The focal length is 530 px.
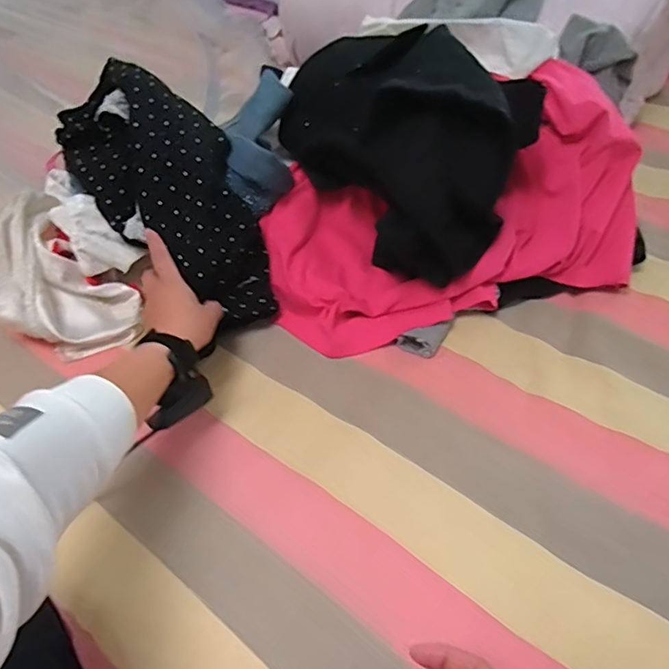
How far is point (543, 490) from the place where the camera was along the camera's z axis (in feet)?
1.75

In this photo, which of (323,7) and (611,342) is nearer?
(611,342)

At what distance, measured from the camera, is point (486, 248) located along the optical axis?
0.65 meters

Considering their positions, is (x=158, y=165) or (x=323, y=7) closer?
(x=158, y=165)

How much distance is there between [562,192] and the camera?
27.25 inches

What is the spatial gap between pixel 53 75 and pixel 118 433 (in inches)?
39.23

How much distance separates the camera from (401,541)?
0.53m

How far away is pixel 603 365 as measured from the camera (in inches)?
24.48

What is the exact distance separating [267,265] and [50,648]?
471mm

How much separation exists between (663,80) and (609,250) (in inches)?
23.40

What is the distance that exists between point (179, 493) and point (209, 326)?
0.581 ft

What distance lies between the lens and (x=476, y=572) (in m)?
0.48

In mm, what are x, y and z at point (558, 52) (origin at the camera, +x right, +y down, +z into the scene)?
(315, -396, 744)

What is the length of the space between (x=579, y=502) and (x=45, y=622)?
53.5cm

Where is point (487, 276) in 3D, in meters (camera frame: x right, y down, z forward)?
(0.188, -0.072, 0.653)

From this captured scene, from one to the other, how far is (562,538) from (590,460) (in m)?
0.09

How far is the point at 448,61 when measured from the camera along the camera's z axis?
62.7 centimetres

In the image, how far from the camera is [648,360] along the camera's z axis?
595 mm

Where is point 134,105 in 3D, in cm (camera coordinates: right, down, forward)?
(-24.3, -27.7, 63.9)

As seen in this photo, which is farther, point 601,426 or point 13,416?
point 601,426

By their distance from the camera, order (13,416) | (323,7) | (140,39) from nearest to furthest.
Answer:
1. (13,416)
2. (323,7)
3. (140,39)

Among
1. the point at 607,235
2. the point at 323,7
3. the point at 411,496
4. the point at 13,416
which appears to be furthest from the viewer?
the point at 323,7

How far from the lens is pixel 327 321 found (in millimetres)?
652
